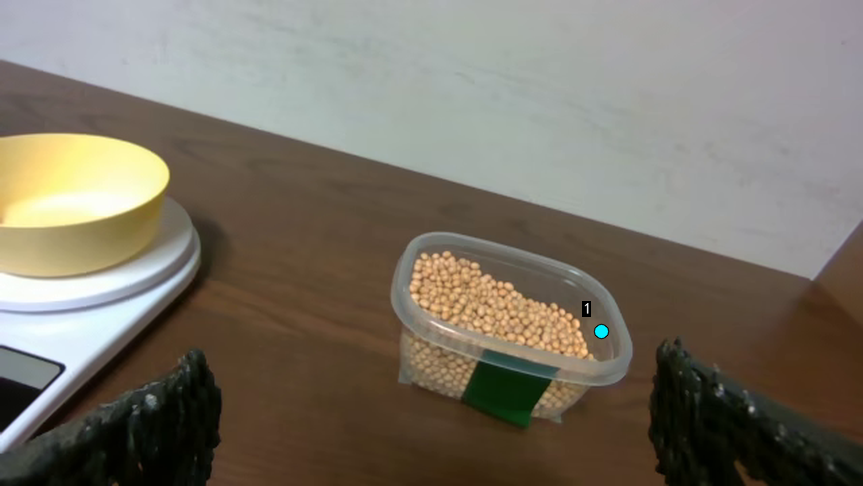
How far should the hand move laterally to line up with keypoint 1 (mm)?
About 121 mm right.
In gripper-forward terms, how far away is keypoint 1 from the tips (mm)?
180 mm more.
